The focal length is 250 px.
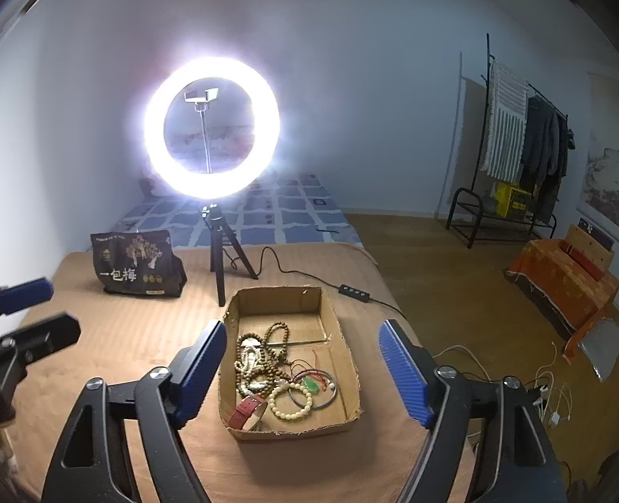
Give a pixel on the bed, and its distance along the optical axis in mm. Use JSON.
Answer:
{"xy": [120, 336], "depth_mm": 358}

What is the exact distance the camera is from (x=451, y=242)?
62.76 inches

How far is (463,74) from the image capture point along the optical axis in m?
1.34

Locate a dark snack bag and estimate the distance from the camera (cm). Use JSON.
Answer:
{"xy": [138, 267], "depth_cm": 44.9}

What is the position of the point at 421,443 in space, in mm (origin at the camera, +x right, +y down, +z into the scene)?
(163, 272, 244)

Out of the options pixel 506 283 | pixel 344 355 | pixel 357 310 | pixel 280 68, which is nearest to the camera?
pixel 344 355

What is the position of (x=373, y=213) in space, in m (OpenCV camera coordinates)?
(0.511, -0.310, 1.928)

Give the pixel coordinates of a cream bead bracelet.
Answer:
(291,400)

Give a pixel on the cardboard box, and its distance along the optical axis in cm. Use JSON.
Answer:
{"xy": [350, 364], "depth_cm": 31.1}

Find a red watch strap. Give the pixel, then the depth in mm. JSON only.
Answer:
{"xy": [248, 410], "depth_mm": 237}

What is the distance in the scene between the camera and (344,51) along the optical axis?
125.9 cm

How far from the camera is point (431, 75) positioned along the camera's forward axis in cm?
136.8

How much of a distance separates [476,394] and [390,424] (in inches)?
11.78

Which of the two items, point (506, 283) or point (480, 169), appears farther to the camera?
point (480, 169)

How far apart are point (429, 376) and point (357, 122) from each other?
5.860 ft

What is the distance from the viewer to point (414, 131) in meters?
1.61

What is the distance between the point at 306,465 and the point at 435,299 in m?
1.03

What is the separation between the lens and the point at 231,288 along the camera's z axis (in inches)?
20.90

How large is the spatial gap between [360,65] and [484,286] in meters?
1.62

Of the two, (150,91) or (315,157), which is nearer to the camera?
(150,91)

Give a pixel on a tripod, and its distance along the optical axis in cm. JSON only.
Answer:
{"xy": [220, 251], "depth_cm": 47.5}

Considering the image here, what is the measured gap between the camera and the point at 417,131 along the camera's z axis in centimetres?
161.2

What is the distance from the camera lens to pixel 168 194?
111.6cm
